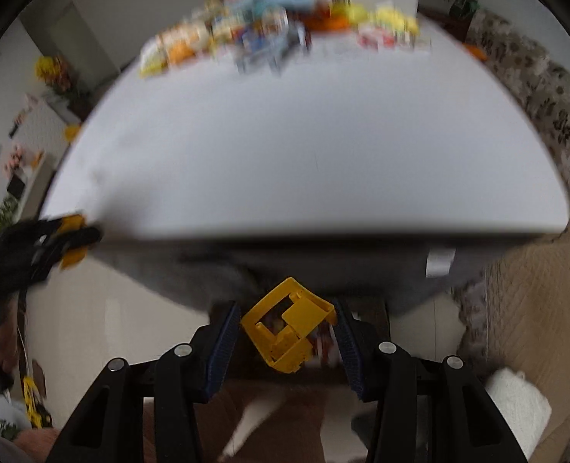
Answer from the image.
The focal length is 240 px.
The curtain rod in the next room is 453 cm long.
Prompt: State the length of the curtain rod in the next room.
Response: The curtain rod in the next room is 453 cm long.

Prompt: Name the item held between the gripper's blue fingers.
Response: The fingers are black, not blue; they hold an orange-yellow object with a hole.

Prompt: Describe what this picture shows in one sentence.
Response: A black gripper holds a small orange-yellow object with a hole in it near the edge of a white table, with assorted colorful items blurred at the table's far end.

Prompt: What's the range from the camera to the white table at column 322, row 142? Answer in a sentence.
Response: I'd say 7.2 inches.

